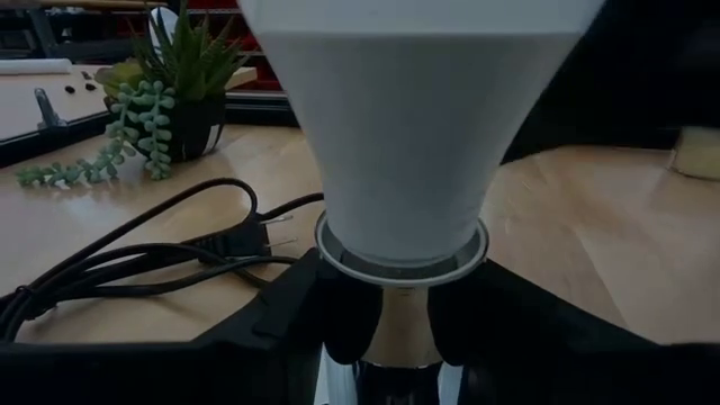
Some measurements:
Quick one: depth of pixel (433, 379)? about 104mm
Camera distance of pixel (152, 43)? about 305mm
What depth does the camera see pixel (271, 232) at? about 227mm
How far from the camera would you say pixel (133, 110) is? about 291mm
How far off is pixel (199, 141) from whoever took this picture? about 325mm
